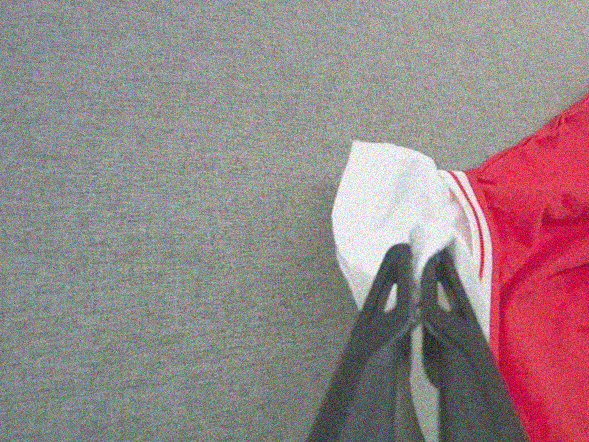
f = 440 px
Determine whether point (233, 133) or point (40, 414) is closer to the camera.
point (40, 414)
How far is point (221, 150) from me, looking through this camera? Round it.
8 in
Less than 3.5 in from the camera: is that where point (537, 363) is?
no
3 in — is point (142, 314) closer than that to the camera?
no
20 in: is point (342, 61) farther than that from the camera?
no
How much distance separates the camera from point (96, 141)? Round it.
8 in
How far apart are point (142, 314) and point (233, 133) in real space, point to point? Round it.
3 in
